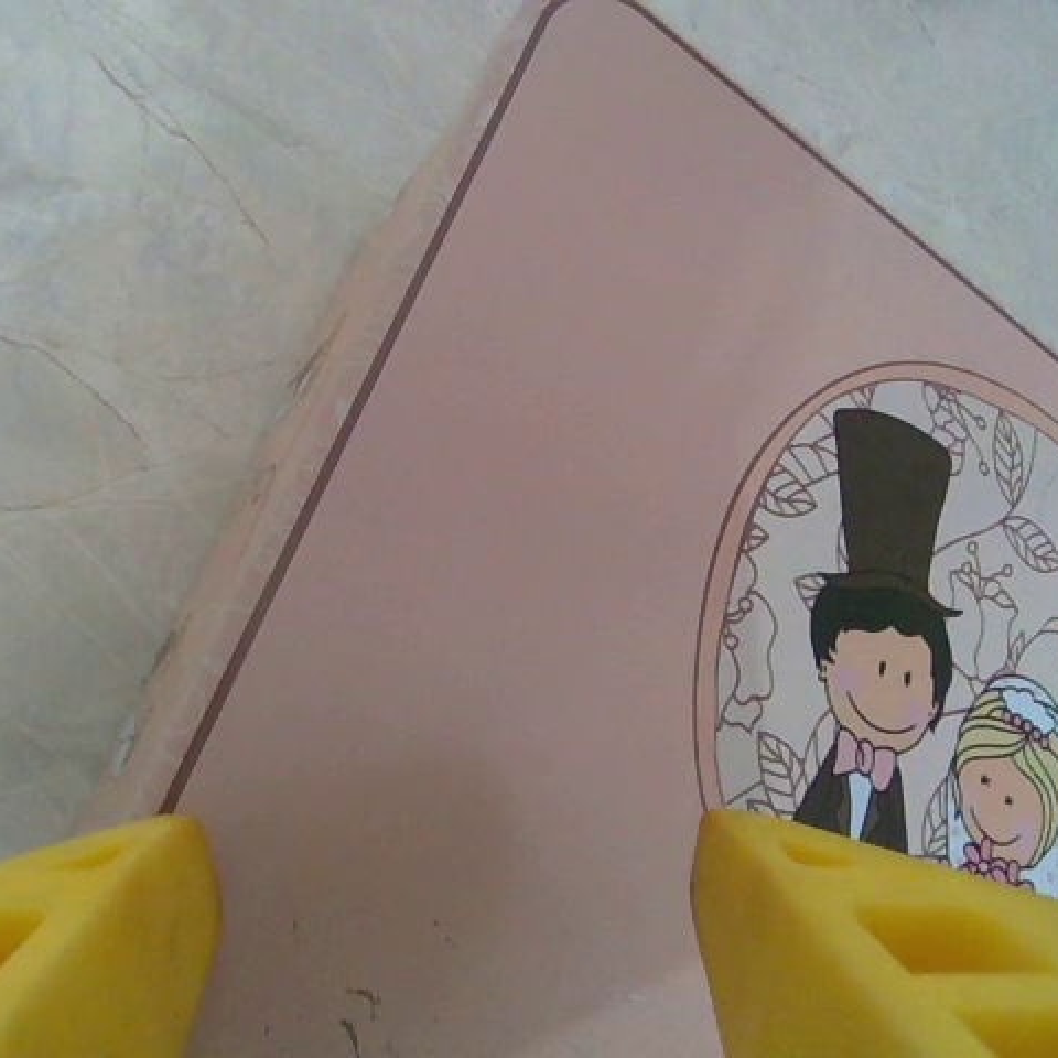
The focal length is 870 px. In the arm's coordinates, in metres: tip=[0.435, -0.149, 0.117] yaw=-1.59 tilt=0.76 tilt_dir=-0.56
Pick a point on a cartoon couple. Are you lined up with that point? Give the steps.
Cartoon couple: pixel (926, 708)
Spot straight below the gripper: (403, 842)
Gap right in the picture ≈ 0.093 m
Gap up in the picture ≈ 0.014 m
Picture right, in the arm's axes = (cos(yaw), sin(yaw)) = (cos(-1.59), sin(-1.59)) = (-0.019, -1.000)
Picture up, in the arm's axes = (-sin(yaw), cos(yaw)) = (1.000, -0.019)
Move = gap right × picture right + gap up × picture up = 0.093 × (-0.019, -1.000) + 0.014 × (1.000, -0.019) = (0.012, -0.093) m
New position = tip + move = (0.435, -0.149) + (0.012, -0.093) = (0.447, -0.242) m
Distance to move = √(0.012² + (-0.093)²) = 0.094 m
Lined up (within 0.02 m)? 0.094 ≥ 0.02, so no
